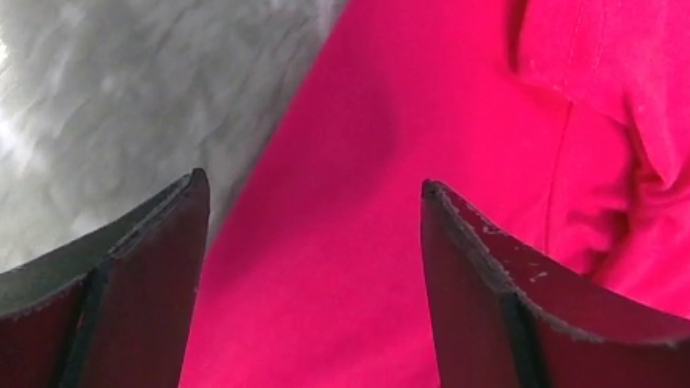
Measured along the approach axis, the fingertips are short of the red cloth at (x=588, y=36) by 3.6 cm.
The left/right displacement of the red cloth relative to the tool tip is 7.0 cm to the right.
